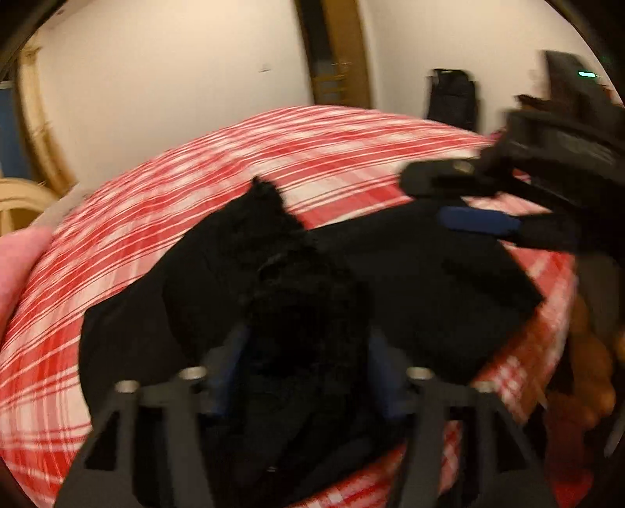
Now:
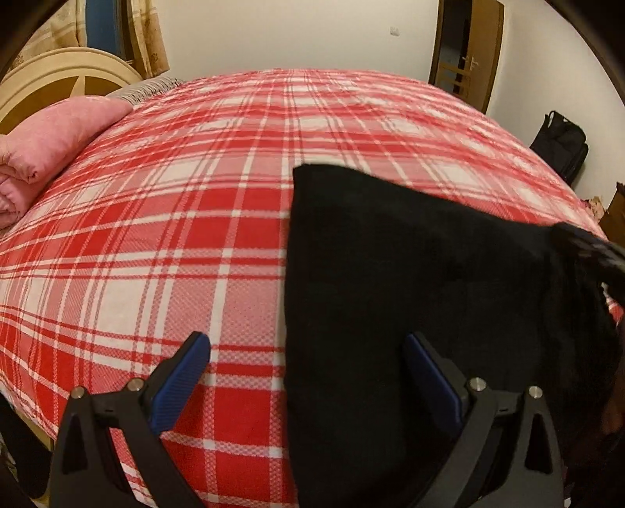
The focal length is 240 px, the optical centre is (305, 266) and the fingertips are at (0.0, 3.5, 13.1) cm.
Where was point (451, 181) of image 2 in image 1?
[299, 202]
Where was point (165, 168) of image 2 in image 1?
[84, 290]
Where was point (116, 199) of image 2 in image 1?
[58, 326]
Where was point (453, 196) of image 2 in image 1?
[298, 215]
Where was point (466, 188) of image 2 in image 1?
[315, 200]
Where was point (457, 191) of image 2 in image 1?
[302, 209]
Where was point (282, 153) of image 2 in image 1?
[158, 246]
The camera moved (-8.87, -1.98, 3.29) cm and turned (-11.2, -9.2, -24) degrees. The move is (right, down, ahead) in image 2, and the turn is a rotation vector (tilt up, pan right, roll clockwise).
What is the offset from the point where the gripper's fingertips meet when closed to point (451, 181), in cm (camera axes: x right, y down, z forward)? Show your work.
Match in image 1: (299, 202)
Lens distortion: too large to triangulate
Depth: about 22.9 cm
Right of the camera: about 17.0 cm
Down from the camera: about -9.9 cm
Offset = (right, down, depth) - fingertips = (17.0, -9.9, 22.9) - (0.0, 3.5, 13.1) = (17.0, -13.4, 9.8) cm
Between the fingers? no
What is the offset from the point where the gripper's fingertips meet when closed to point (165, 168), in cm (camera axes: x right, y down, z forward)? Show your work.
Match in image 1: (84, 290)
Lens distortion: too large to triangulate
Depth: about 23.9 cm
Right of the camera: about -17.1 cm
Down from the camera: about -12.0 cm
Offset = (right, down, depth) - fingertips = (-17.1, -12.0, 23.9) - (0.0, 3.5, 13.1) = (-17.1, -15.5, 10.8) cm
Between the fingers? no
